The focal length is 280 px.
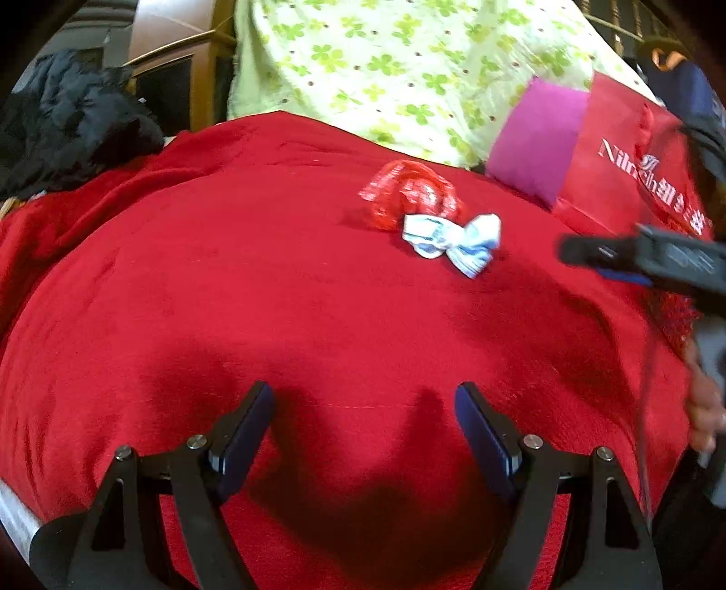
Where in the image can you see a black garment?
(68, 123)

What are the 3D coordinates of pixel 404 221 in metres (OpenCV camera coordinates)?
(0.038, -0.082, 0.242)

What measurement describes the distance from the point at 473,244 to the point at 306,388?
16.1 centimetres

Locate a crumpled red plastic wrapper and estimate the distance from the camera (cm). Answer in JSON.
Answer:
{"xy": [411, 193], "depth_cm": 22.6}

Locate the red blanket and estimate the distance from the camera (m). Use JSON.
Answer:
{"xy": [227, 295], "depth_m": 0.163}

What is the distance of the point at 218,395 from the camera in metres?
0.113

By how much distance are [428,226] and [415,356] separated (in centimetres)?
12.3

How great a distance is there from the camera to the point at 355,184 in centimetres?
36.1

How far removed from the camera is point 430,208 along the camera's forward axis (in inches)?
9.06

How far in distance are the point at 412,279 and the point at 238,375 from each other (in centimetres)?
13.0

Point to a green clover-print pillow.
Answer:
[399, 68]

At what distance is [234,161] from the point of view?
432 mm

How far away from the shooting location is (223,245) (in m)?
0.207

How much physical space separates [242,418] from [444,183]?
25.3 cm

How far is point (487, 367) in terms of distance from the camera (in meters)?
0.136

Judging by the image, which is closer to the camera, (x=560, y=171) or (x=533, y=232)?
(x=533, y=232)

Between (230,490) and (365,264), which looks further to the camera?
(365,264)

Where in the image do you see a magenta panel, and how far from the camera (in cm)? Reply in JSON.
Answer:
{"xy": [538, 139], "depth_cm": 44.8}

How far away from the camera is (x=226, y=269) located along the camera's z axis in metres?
0.182

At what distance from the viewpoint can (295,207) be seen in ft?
0.912

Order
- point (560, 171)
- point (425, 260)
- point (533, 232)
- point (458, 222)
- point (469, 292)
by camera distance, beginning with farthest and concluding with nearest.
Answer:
point (560, 171), point (533, 232), point (458, 222), point (425, 260), point (469, 292)

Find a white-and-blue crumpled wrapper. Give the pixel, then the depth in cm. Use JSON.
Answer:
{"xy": [452, 241], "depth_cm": 20.9}

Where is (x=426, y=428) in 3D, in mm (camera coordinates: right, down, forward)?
(27, 50, 110)
